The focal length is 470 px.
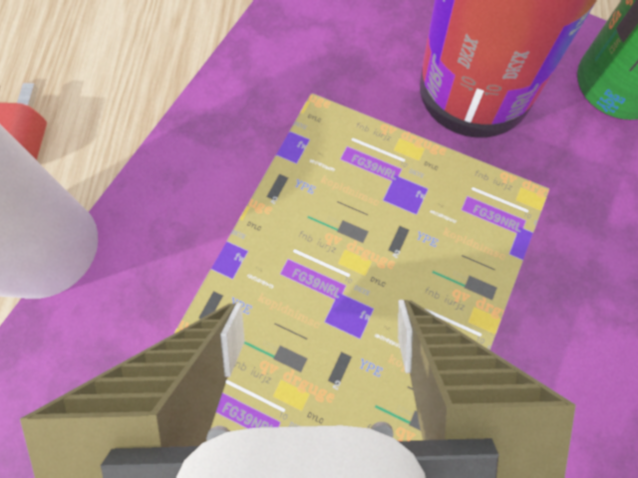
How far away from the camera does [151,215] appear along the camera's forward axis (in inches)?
10.28

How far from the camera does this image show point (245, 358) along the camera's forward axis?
206 mm

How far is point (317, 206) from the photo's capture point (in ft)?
0.74

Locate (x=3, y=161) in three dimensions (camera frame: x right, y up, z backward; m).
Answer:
(-0.112, 0.028, -0.179)

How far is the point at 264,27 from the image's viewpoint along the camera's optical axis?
0.961 ft

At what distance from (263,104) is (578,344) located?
0.698 feet

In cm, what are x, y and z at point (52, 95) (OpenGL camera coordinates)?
(-15.6, 8.5, -29.3)

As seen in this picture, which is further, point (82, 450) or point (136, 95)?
point (136, 95)

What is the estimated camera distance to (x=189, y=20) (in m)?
0.30

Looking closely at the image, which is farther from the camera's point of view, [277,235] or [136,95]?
[136,95]

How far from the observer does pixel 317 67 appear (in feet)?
0.92

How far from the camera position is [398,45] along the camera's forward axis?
282 mm

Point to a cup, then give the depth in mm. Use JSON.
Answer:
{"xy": [6, 214], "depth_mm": 183}

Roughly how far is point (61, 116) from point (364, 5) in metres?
0.19

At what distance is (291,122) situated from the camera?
271 millimetres

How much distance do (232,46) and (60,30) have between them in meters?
0.11

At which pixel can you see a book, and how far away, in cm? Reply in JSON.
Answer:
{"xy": [351, 265], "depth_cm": 21.5}

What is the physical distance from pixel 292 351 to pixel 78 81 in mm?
214
